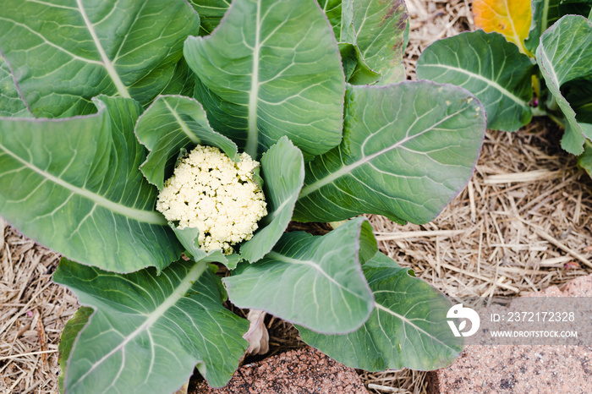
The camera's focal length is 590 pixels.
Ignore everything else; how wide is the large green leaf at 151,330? 17 cm
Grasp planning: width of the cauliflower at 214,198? 12 cm
